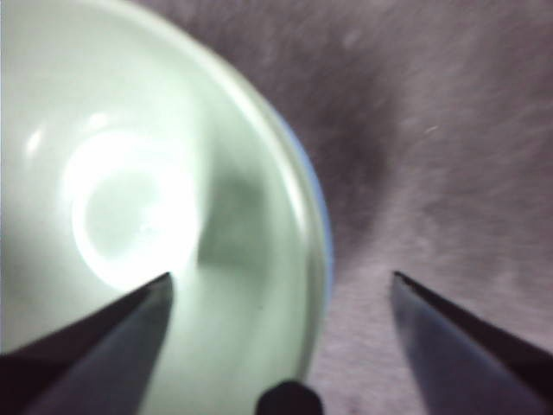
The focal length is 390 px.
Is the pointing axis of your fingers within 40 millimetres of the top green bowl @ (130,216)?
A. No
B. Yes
A. No
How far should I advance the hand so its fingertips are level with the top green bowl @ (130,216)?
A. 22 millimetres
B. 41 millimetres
B. 41 millimetres
